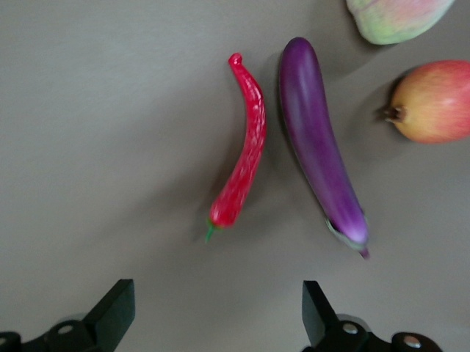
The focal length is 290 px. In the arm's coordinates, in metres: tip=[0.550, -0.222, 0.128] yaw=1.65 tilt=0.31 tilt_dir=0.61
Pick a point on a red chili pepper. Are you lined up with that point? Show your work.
Red chili pepper: pixel (225, 208)
Spot straight below the gripper: (205, 194)
Gap right in the picture: about 0.018 m
Gap up in the picture: about -0.005 m
Picture right, in the arm's axes = (cos(yaw), sin(yaw)) = (cos(1.65), sin(1.65)) = (-0.079, 0.997)
Picture up, in the arm's axes = (-sin(yaw), cos(yaw)) = (-0.997, -0.079)
Move = gap right * picture right + gap up * picture up = 0.018 * (-0.079, 0.997) + (-0.005) * (-0.997, -0.079) = (0.004, 0.018) m
New position = tip + move = (0.550, -0.222) + (0.004, 0.018) = (0.554, -0.204) m
Distance to move = sqrt(0.004^2 + 0.018^2) = 0.018 m
Lined up (within 0.02 m)? 0.018 < 0.02, so yes
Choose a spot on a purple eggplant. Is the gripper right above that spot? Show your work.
Purple eggplant: pixel (304, 106)
Spot straight below the gripper: (205, 194)
Gap right in the picture: about 0.085 m
Gap up in the picture: about 0.089 m
Picture right, in the arm's axes = (cos(yaw), sin(yaw)) = (cos(1.65), sin(1.65)) = (-0.079, 0.997)
Picture up, in the arm's axes = (-sin(yaw), cos(yaw)) = (-0.997, -0.079)
Move = gap right * picture right + gap up * picture up = 0.085 * (-0.079, 0.997) + 0.089 * (-0.997, -0.079) = (-0.095, 0.078) m
New position = tip + move = (0.550, -0.222) + (-0.095, 0.078) = (0.455, -0.144) m
Distance to move = sqrt((-0.095)^2 + 0.078^2) = 0.123 m
Lined up (within 0.02 m)? 0.123 >= 0.02, so no
